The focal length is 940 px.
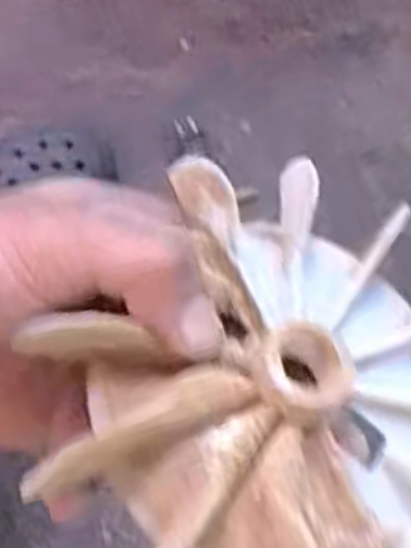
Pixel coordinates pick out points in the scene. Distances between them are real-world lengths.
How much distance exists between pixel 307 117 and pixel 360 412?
0.56 meters

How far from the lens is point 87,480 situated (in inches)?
10.05

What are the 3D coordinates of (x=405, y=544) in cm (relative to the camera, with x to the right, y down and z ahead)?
(5.1, 6.7, 25.1)

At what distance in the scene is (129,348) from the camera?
26.0 cm

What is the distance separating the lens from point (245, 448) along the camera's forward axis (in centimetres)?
26.0

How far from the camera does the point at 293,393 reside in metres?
0.26

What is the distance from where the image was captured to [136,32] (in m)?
0.83

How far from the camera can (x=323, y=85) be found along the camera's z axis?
80.9cm

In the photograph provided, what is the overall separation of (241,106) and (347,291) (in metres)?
0.54

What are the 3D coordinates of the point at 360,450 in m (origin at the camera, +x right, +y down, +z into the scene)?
(0.044, 0.049, 0.275)

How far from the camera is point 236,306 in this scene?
0.926 ft

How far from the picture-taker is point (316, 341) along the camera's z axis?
0.895 feet

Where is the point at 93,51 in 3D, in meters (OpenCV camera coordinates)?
(-0.101, -0.200, 0.831)

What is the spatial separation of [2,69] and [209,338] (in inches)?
24.66

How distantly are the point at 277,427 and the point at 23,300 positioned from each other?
76 mm

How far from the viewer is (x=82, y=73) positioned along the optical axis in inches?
32.60
